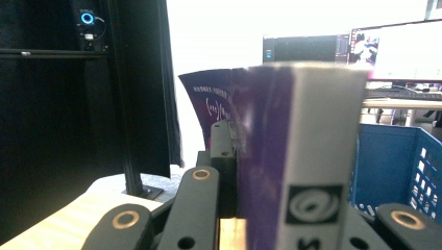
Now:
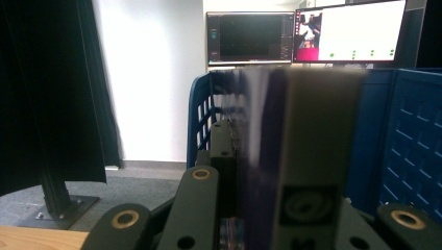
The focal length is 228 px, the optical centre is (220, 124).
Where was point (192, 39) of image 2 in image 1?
[249, 58]
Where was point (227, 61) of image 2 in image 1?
hidden
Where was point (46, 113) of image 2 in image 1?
[132, 118]
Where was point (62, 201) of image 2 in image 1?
[137, 188]
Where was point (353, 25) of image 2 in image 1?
[416, 43]
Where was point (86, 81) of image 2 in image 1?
[162, 95]
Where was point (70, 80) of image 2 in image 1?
[151, 94]
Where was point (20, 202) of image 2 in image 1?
[108, 185]
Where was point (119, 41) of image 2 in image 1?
[188, 60]
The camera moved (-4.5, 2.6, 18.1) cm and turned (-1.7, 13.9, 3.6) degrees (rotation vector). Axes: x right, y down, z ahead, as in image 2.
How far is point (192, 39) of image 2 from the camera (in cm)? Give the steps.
In image 1: (249, 58)
Lens distortion: small
With the camera's turn undone = (249, 58) rotated by (1.7, -13.9, -3.6) degrees = (189, 51)
Shift in y = 51 - 39 = 12 px
Pixels from centre = 51 - 124 = -73 px
Depth = (focal length * move down - pixels from centre * move ahead) / shift = (228 * 2.6 - (-73) * 18.1) / 12 = (592.8 - (-1321.3)) / 12 = 1914.1 / 12 = 159.5 cm
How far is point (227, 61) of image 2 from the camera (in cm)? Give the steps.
In image 1: hidden, so can't triangulate
Depth by eye ~ 157.9 cm
